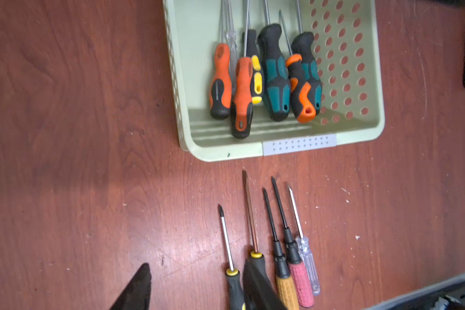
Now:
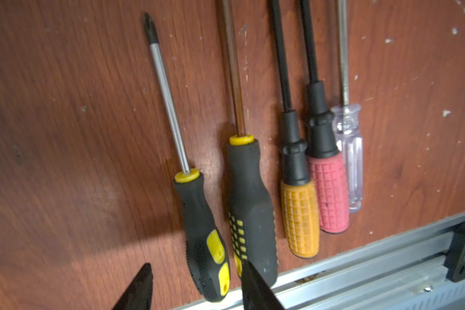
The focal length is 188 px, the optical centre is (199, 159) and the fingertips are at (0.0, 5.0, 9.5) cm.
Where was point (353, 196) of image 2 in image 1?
[313, 285]
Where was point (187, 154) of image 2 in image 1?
[233, 262]
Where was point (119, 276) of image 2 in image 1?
out of view
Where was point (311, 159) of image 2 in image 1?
[289, 264]
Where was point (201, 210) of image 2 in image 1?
[238, 291]
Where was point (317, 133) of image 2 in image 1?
[290, 251]
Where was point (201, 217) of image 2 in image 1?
[239, 296]
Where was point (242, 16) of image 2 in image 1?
[254, 203]
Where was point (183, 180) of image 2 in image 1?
[230, 274]
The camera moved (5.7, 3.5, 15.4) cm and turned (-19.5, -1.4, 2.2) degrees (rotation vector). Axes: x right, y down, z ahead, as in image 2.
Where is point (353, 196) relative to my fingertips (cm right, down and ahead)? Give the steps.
Same point in image 1: (313, 285)
Lens distortion: small
Without the rotation = (313, 285) rotated by (19.5, 1.4, -2.2) degrees = (306, 204)
Shift in x = 306 - 353 = -47 px
Pixels from centre = 306 - 199 = 107 px
Depth = (focal length · move right - pixels from centre · move ahead) / shift = (188 · 5.7 - 107 · 15.4) / (-47) = (1071.6 - 1647.8) / (-47) = -576.2 / (-47) = 12.3 cm
Right of the camera = (x - centre x) · depth / focal length = (353 - 199) · 12.3 / 188 = 10.1 cm
Down from the camera = (y - centre y) · depth / focal length = (196 - 159) · 12.3 / 188 = 2.4 cm
From the fingertips = (right, down, depth) - fingertips = (10.1, 2.4, 12.3) - (0.0, 5.0, 9.5) = (10.1, -2.6, 2.8) cm
Is that point where the fingertips would close? no
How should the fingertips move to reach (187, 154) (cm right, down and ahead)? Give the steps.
Same point in image 1: (233, 262)
Lens distortion: small
Without the rotation = (233, 262) rotated by (19.5, 1.4, -2.2) degrees = (236, 189)
Shift in x = 236 - 187 = 49 px
Pixels from centre = 236 - 199 = 37 px
Depth = (focal length · move right - pixels from centre · move ahead) / shift = (188 · 5.7 - 37 · 15.4) / 49 = (1071.6 - 569.8) / 49 = 501.8 / 49 = 10.2 cm
Right of the camera = (x - centre x) · depth / focal length = (187 - 199) · 10.2 / 188 = -0.7 cm
Down from the camera = (y - centre y) · depth / focal length = (154 - 159) · 10.2 / 188 = -0.3 cm
From the fingertips = (right, down, depth) - fingertips = (-0.7, -0.3, 10.2) - (0.0, 5.0, 9.5) = (-0.7, -5.3, 0.7) cm
Is that point where the fingertips would close? no
